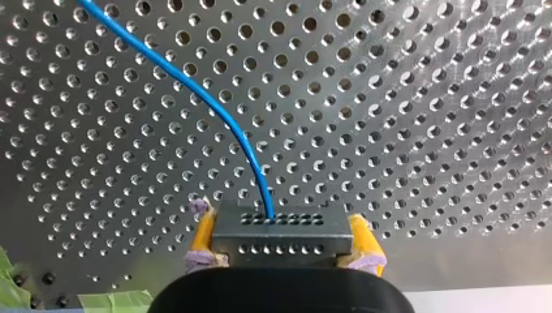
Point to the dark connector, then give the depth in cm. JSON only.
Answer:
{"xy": [280, 234], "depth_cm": 12.7}

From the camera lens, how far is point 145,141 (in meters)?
0.284

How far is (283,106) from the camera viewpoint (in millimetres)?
267

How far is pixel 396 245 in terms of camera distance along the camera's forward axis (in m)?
0.325

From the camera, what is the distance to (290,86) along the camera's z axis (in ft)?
0.853

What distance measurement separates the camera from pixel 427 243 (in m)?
0.322

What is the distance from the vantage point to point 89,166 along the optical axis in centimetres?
29.7

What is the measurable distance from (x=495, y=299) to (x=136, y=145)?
0.334 meters

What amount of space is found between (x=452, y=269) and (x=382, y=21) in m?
0.218

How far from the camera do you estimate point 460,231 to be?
316mm

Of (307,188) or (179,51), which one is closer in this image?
(179,51)

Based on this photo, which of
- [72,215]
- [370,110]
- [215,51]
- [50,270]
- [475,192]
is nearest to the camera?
[215,51]

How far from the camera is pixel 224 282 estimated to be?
91 mm

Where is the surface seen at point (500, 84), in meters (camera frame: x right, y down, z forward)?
(0.144, -0.054, 0.254)

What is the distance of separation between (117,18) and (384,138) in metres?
0.191

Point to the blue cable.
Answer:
(215, 108)

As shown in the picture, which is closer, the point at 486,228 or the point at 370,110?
the point at 370,110

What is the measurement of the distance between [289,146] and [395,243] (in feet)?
0.405

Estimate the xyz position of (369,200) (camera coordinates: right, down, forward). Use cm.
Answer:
(7.1, 2.5, 30.3)
